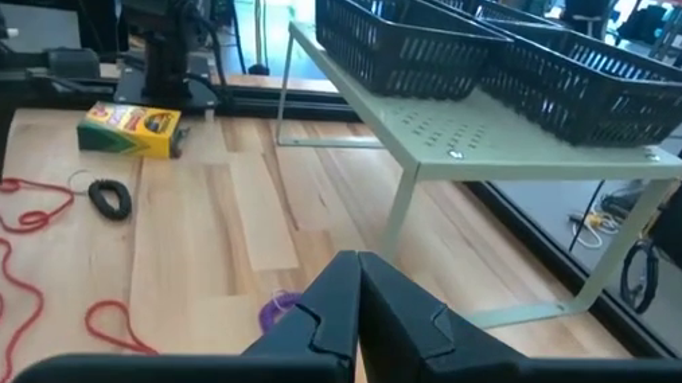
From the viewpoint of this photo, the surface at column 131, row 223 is 14.8 in away.
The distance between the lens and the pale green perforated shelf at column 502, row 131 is 12.4 in.
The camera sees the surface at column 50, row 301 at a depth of 11.5 in.
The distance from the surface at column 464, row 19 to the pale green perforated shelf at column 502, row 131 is 4.7 in.
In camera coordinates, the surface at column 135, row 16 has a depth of 19.8 in.
